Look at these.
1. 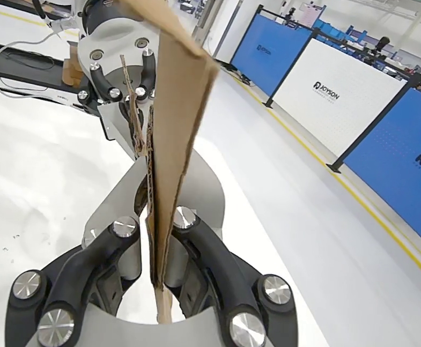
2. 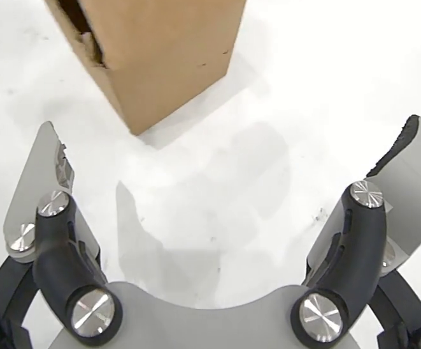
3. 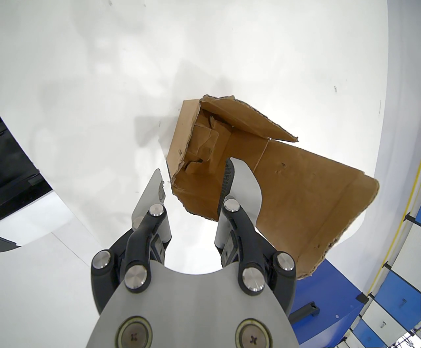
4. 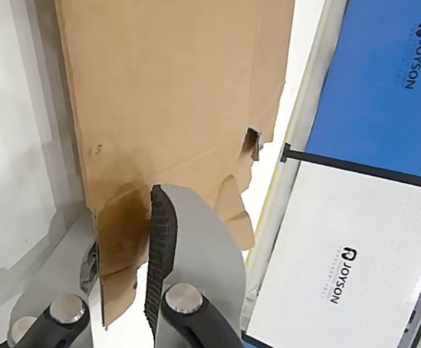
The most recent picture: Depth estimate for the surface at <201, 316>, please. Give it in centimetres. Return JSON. {"estimate_cm": 8}
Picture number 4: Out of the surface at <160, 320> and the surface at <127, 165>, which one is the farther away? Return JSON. {"estimate": "surface at <127, 165>"}
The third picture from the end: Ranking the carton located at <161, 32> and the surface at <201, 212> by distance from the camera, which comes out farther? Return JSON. {"estimate": "surface at <201, 212>"}
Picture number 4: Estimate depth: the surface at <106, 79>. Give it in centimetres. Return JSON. {"estimate_cm": 10}
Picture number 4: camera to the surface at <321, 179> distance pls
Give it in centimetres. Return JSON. {"estimate_cm": 265}
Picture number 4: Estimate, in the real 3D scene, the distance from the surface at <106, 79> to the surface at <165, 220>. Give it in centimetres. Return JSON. {"estimate_cm": 4}
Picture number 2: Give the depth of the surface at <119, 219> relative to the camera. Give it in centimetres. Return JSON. {"estimate_cm": 20}
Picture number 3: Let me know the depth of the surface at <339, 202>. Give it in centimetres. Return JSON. {"estimate_cm": 9}
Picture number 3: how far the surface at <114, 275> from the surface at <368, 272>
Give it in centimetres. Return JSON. {"estimate_cm": 388}
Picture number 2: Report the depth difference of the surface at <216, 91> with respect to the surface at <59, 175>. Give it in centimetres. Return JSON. {"estimate_cm": 11}
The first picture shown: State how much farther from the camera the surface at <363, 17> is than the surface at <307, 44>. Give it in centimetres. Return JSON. {"estimate_cm": 166}
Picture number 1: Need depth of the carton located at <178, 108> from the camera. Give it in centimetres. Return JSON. {"estimate_cm": 7}
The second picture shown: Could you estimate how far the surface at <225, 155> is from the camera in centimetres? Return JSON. {"estimate_cm": 21}
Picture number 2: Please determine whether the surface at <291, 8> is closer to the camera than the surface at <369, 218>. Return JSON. {"estimate": false}
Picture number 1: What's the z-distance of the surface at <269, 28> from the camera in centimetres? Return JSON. {"estimate_cm": 376}
